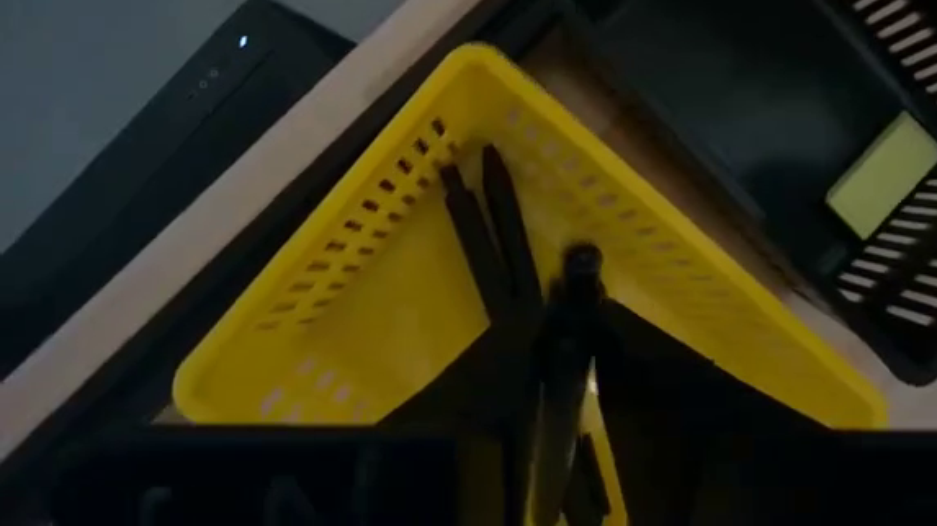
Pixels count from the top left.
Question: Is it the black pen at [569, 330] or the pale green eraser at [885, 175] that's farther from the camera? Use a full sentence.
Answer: In this photo, of the black pen at [569, 330] and the pale green eraser at [885, 175], the more distant one is the pale green eraser.

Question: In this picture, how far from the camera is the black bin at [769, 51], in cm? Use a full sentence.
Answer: The distance between the lens and the black bin at [769, 51] is 18.9cm.

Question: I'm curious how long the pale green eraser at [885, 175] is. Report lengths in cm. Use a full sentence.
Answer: Tip to tip, the pale green eraser at [885, 175] measures about 4.6cm.

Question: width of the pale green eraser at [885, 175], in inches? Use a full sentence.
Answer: The pale green eraser at [885, 175] is roughly 0.9in across.

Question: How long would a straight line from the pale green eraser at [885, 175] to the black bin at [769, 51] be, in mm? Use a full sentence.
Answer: distance from the pale green eraser at [885, 175] to the black bin at [769, 51] is roughly 61mm

